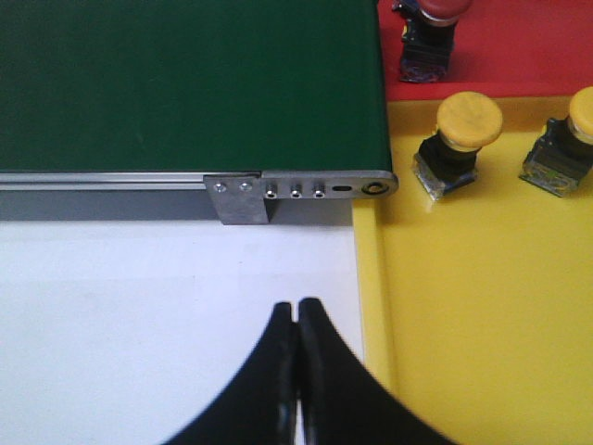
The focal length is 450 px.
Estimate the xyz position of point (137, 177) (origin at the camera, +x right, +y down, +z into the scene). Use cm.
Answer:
(-9.8, -2.1, 27.5)

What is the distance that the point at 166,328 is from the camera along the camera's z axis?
0.998 ft

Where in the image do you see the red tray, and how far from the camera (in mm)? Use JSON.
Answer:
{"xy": [519, 56], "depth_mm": 387}

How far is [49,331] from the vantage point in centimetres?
30.7

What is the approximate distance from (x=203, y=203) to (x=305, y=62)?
0.420 feet

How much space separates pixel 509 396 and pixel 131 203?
11.46 inches

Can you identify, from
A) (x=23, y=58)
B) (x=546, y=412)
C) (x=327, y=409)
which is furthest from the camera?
(x=23, y=58)

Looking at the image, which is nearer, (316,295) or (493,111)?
(493,111)

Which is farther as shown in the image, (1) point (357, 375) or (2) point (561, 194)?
(2) point (561, 194)

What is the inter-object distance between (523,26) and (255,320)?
33.9 centimetres

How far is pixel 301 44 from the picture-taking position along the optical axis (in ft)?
1.024

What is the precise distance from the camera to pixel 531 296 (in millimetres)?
301

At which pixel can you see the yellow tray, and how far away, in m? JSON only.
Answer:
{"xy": [482, 306], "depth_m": 0.299}

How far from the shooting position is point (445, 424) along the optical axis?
271 mm

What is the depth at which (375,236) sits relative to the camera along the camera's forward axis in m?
0.297

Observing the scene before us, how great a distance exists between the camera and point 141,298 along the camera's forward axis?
0.315 m

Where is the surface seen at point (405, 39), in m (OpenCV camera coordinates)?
(0.081, -0.132, 0.349)

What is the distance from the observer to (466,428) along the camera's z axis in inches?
10.60

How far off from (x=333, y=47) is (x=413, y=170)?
0.353ft
